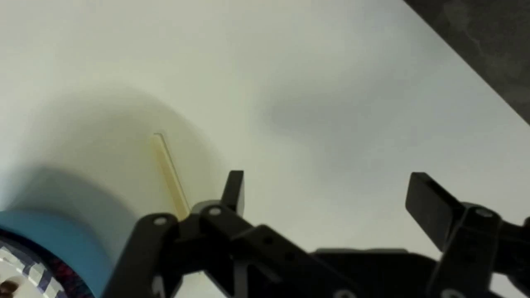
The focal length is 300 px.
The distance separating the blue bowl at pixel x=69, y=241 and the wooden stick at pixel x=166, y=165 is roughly 9.8 cm.
